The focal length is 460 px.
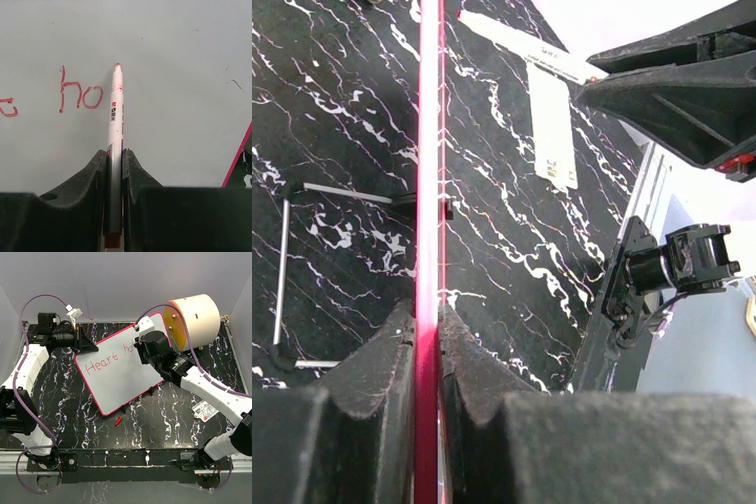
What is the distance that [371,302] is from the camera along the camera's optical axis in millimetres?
394

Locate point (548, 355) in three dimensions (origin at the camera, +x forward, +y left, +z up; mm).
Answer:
(545, -50, -121)

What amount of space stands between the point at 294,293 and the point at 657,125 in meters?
0.283

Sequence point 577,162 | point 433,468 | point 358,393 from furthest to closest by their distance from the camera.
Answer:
1. point 577,162
2. point 433,468
3. point 358,393

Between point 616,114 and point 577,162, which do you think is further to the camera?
point 577,162

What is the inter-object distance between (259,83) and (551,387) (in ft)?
1.430

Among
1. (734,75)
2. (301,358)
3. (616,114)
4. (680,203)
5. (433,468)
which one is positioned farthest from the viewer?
(680,203)

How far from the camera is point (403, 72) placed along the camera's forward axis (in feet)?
1.603

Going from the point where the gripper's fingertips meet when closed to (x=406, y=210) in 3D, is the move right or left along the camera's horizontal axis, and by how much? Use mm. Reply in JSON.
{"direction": "left", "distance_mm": 72}

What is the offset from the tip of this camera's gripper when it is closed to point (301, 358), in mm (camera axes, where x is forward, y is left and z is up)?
(190, 133, -65)

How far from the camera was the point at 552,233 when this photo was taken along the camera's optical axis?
60.8 cm

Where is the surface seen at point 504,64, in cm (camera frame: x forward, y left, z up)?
(62.4, 0.1, 25.4)

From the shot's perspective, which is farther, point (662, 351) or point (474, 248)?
point (662, 351)

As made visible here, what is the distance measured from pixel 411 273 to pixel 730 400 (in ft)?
1.345

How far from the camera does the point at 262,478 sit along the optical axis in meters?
0.027

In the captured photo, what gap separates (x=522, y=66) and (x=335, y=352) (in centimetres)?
47.9

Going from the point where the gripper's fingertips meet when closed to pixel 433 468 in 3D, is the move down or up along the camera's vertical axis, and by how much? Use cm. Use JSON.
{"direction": "down", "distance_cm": 3.0}

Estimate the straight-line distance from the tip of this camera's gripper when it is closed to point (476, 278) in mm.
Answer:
345

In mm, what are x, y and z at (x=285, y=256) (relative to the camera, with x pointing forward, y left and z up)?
(347, 177, -4)

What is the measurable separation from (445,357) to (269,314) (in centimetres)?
28.9

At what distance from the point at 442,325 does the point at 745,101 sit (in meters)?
0.194

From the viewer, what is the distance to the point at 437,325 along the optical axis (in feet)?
0.388

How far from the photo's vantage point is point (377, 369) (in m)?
0.083

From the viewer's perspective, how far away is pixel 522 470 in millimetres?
30

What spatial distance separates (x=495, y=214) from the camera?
0.537 m

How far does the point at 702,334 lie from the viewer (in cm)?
84.1

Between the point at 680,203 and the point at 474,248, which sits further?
the point at 680,203
